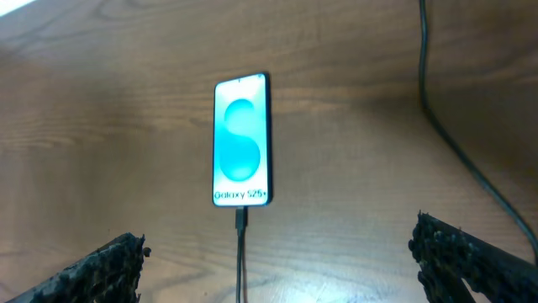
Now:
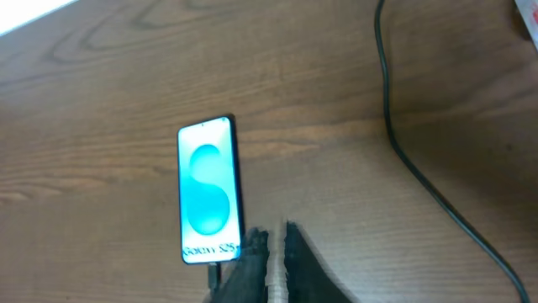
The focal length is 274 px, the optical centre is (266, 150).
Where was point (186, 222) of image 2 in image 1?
[218, 169]
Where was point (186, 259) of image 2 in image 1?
[216, 202]
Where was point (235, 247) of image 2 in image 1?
[263, 193]
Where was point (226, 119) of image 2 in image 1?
[262, 76]
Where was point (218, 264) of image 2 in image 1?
[246, 208]
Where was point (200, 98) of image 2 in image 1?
[238, 56]
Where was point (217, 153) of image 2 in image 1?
[251, 108]
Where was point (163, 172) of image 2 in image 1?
[199, 123]
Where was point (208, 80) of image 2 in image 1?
[247, 39]
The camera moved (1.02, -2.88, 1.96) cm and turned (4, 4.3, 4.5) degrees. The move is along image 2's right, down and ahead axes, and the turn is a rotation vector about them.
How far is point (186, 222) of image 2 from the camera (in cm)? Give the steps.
Match in image 1: (218, 169)
Lens distortion: small
Without the rotation = (218, 169) rotated by (-4, -4.3, -4.5) degrees = (198, 193)
Shift in y = 193 − 222 = -29 px
Pixels from centre = 193 − 150 = 43 px
Depth = (focal length × move down − pixels from centre × move ahead) / shift = (274 × (-2.88) − 43 × 1.96) / (-29) = (-789.12 − 84.28) / (-29) = -873.4 / (-29) = 30.1 cm
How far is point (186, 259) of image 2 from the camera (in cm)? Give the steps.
Match in image 1: (216, 202)
Lens distortion: small
Without the rotation = (216, 202) rotated by (-4, -4.3, -4.5) degrees = (199, 228)
Shift in y = 228 − 259 = -31 px
Pixels from centre = 228 − 150 = 78 px
Depth = (focal length × move down − pixels from centre × move ahead) / shift = (274 × (-2.88) − 78 × 1.96) / (-31) = (-789.12 − 152.88) / (-31) = -942 / (-31) = 30.4 cm
